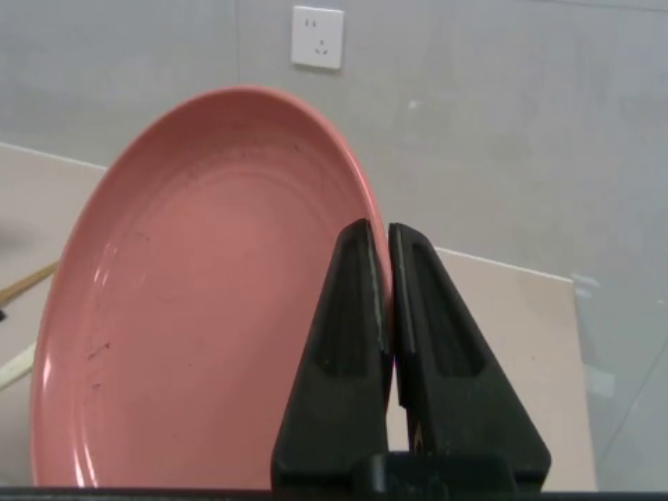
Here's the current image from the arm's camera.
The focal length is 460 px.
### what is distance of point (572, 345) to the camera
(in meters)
0.632 meters

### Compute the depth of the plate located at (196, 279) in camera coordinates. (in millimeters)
188 millimeters

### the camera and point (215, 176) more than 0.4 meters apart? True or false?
False

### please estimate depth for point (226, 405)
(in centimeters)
16.4 centimeters

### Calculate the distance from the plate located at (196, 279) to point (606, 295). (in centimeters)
76.8 centimeters

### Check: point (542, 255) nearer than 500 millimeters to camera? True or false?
False

